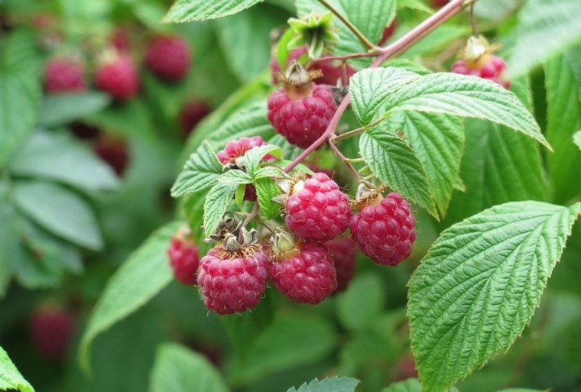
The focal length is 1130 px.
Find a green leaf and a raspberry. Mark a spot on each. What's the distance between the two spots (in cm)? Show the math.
Green leaf: at (466, 102), depth: about 30.1 cm
Raspberry: at (385, 230), depth: about 31.0 cm
Difference across the image: about 4.0 cm
Depth difference = 31.0 - 30.1 = 0.9 cm
Distance = sqrt(difference across the image^2 + depth difference^2) = sqrt(4.0^2 + 0.9^2) = 4.1 cm
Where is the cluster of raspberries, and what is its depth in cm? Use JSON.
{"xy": [306, 247], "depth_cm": 31.7}
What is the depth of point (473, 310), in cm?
31.5
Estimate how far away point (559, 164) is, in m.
0.370
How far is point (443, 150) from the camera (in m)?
0.334
